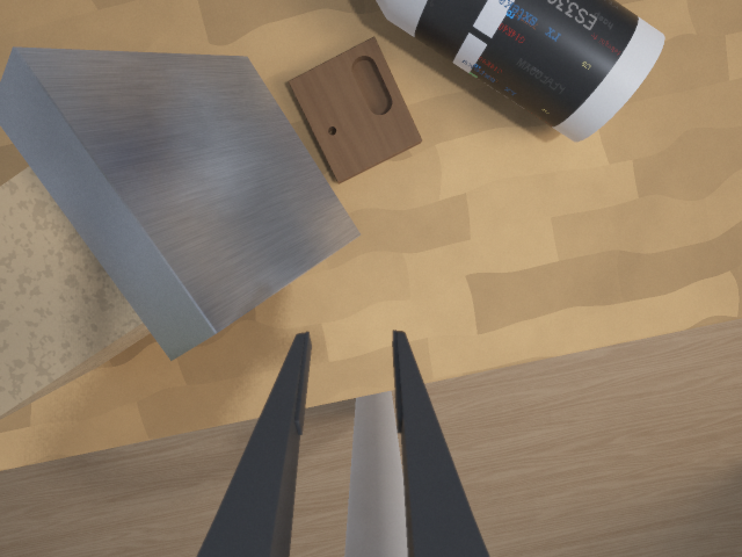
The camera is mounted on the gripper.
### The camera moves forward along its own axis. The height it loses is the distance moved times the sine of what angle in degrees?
83

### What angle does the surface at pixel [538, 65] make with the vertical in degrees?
47

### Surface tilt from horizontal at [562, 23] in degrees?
8

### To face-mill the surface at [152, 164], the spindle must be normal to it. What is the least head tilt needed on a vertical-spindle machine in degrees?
59

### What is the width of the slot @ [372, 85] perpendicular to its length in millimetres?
14

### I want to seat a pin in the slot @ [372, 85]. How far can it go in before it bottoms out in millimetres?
7

